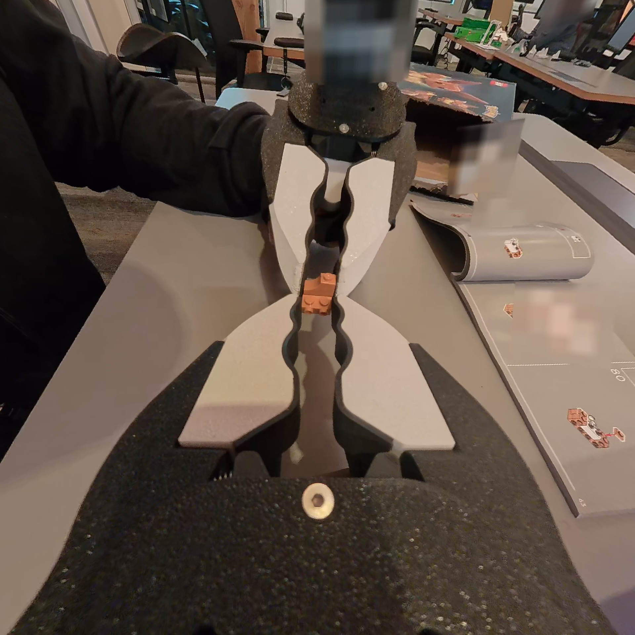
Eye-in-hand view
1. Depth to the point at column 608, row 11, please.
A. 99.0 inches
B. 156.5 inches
A.
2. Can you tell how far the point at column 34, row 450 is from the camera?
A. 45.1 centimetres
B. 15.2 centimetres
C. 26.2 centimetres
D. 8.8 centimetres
B.
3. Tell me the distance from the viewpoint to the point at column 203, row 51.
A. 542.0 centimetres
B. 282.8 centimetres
B.
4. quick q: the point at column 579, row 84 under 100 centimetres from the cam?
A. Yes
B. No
B.
